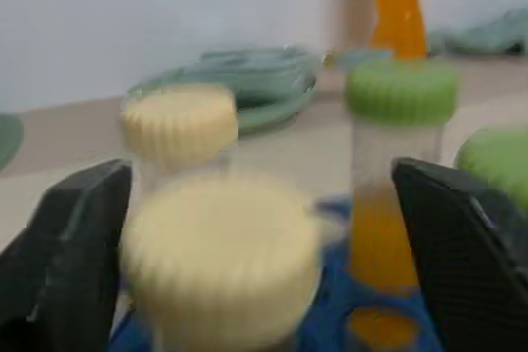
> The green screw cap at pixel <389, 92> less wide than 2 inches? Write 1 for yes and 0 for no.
1
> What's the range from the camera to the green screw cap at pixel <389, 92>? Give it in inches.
I'd estimate 5.0 inches.
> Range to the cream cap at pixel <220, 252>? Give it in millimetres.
The depth is 82 millimetres.
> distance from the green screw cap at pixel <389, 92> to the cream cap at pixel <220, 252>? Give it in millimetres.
About 72 millimetres, straight-line.
